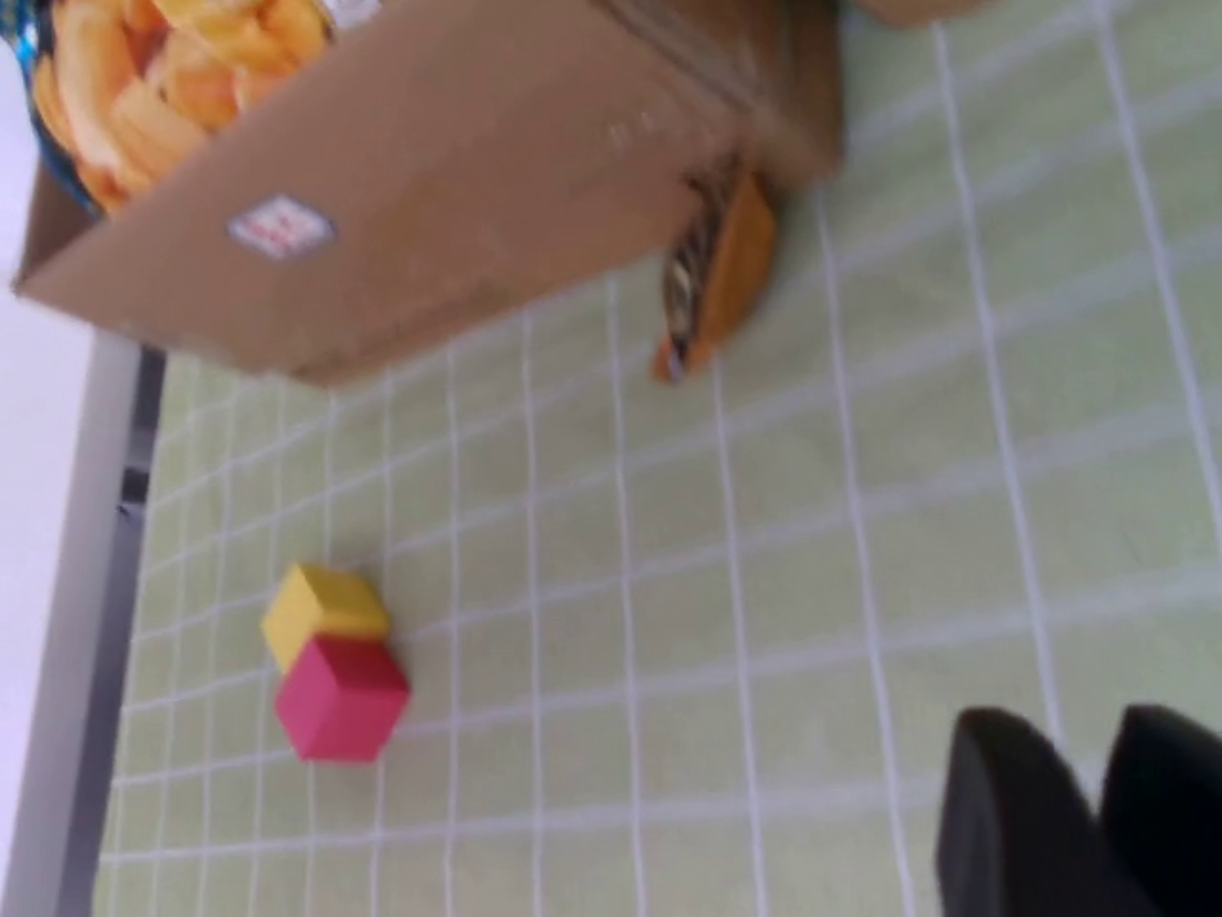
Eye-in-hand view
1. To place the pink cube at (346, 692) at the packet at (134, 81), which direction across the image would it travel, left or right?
left
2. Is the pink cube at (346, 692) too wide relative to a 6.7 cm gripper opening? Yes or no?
no
